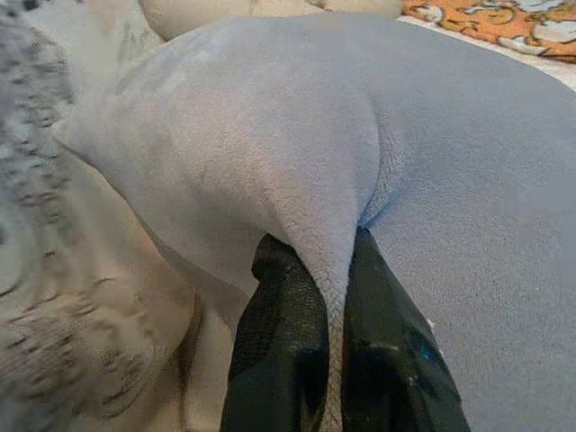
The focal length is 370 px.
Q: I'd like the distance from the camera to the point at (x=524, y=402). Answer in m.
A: 0.084 metres or so.
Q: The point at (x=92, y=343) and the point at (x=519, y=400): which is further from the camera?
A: The point at (x=92, y=343) is further away.
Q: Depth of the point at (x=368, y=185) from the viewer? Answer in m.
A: Looks like 0.090 metres.
